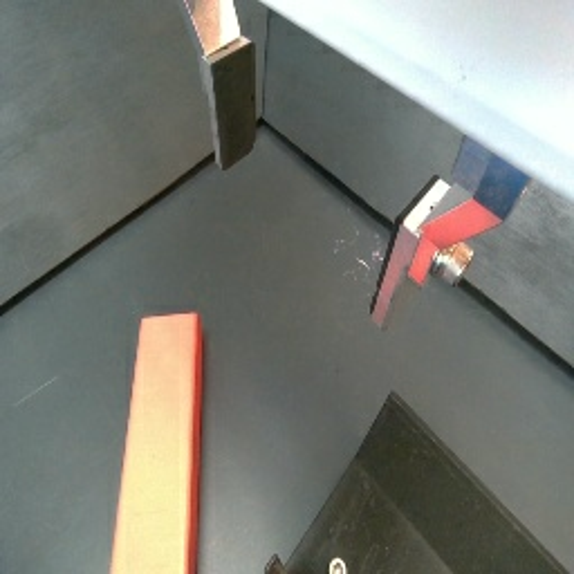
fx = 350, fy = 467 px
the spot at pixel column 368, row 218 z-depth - 32.9 cm
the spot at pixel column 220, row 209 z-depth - 33.3 cm
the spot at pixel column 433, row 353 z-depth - 26.4 cm
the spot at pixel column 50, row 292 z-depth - 28.7 cm
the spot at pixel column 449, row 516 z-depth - 19.2 cm
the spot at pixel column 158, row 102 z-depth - 32.6 cm
